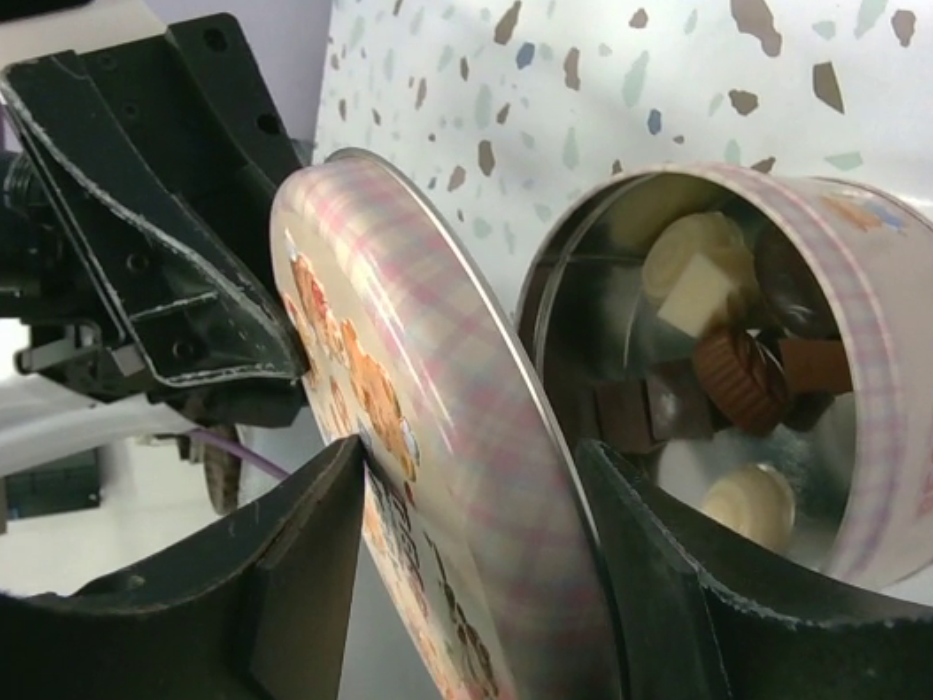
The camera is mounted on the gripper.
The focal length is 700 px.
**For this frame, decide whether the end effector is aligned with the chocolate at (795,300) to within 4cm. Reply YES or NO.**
NO

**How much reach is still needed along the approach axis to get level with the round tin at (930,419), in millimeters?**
11mm

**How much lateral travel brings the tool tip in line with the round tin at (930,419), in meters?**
right: 0.104m

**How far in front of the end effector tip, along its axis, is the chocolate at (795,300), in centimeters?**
6.0cm

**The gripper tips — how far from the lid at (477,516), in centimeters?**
4.8cm

